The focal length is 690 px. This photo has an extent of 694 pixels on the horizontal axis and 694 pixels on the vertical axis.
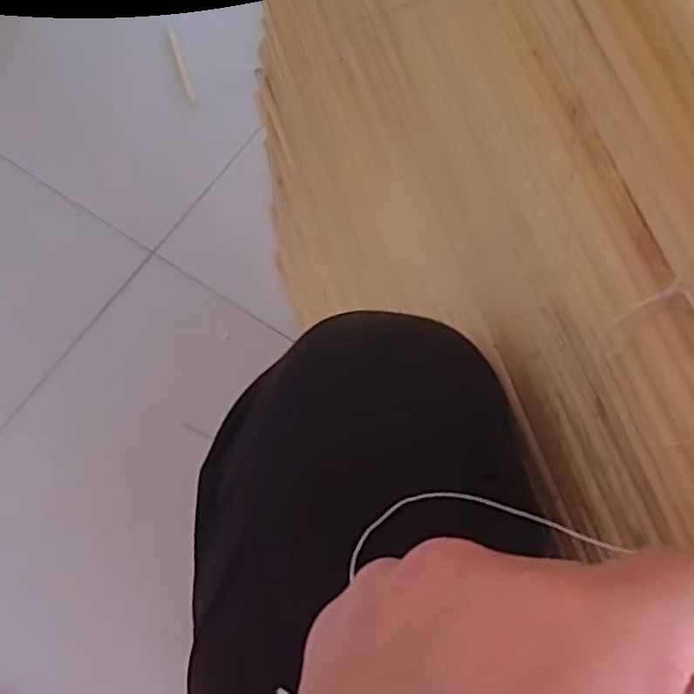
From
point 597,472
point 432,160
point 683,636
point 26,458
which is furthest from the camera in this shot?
point 26,458

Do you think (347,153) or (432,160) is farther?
(347,153)

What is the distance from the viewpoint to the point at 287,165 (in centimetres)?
58.5

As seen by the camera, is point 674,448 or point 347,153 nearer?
point 674,448

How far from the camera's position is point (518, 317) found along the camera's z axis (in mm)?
288

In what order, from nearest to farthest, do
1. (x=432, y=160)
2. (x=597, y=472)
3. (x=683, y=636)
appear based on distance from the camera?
1. (x=683, y=636)
2. (x=597, y=472)
3. (x=432, y=160)

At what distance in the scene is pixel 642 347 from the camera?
22.1cm

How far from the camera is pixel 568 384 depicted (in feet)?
0.87

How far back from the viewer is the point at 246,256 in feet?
2.39

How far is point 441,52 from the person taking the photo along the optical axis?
0.30 meters

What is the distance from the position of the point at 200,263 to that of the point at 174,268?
28 millimetres

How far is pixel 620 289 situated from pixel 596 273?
1.1 cm

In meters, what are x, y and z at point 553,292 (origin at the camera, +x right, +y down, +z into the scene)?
(0.078, -0.021, 0.259)

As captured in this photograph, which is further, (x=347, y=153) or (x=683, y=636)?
(x=347, y=153)

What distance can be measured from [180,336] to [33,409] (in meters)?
0.17

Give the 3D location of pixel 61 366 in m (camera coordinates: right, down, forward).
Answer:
(-0.301, 0.021, 0.721)

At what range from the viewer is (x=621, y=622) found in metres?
0.11

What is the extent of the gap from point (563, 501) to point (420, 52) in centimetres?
21.1

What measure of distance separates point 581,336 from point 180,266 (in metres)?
0.56

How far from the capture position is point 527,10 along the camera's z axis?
0.757 ft

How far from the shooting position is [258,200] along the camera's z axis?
0.74 meters

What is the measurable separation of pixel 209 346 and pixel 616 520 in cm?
51.8

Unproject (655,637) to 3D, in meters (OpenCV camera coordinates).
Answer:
(0.048, 0.046, 0.107)
